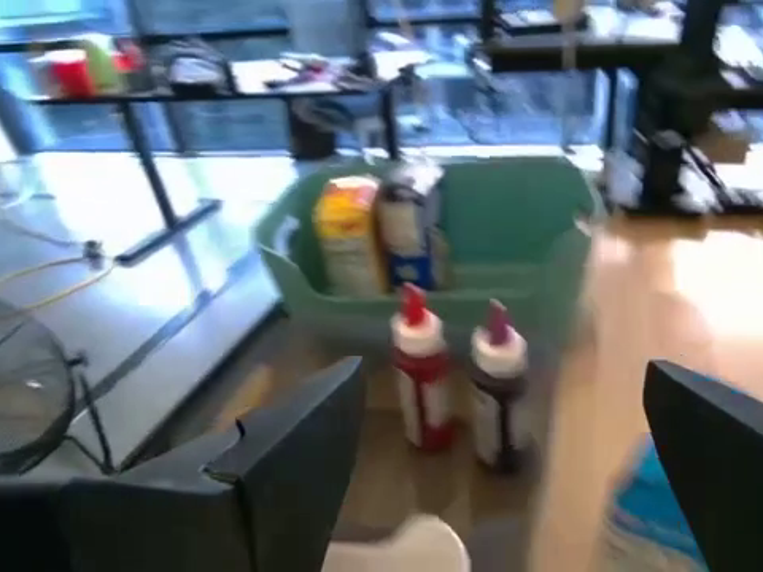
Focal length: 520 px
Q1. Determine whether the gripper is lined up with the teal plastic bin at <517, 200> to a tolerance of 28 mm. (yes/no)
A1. no

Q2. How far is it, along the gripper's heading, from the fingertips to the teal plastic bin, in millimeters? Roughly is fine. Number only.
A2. 429

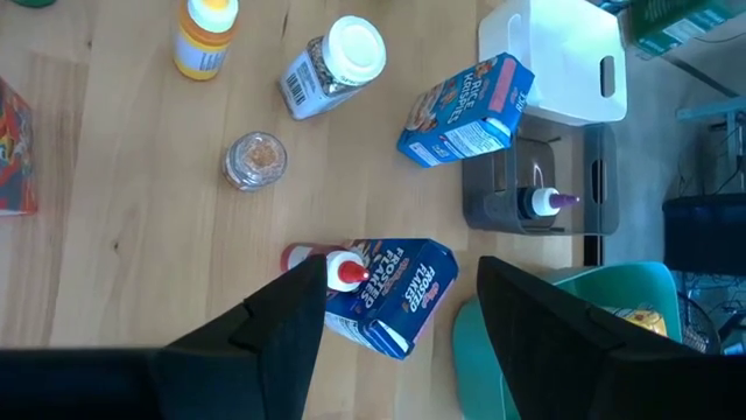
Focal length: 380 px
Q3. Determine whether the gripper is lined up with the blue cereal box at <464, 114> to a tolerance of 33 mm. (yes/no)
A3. no

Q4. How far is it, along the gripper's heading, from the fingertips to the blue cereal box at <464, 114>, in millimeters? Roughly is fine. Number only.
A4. 236

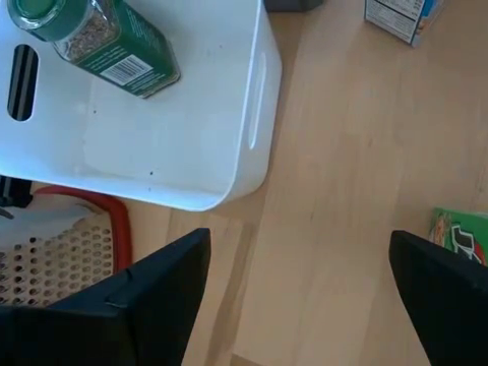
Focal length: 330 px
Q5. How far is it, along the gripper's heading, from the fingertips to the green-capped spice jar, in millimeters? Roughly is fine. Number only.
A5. 121

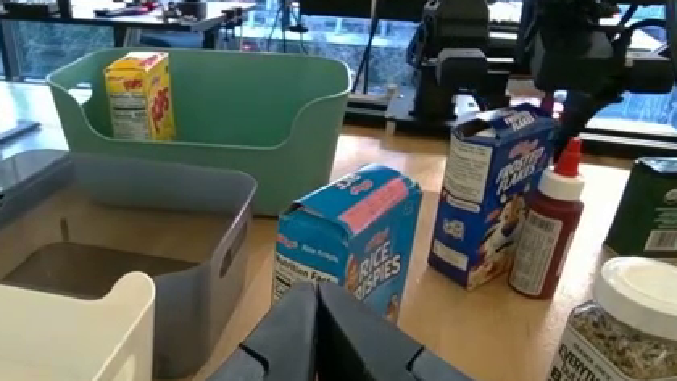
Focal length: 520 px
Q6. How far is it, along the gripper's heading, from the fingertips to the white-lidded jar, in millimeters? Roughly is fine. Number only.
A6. 88

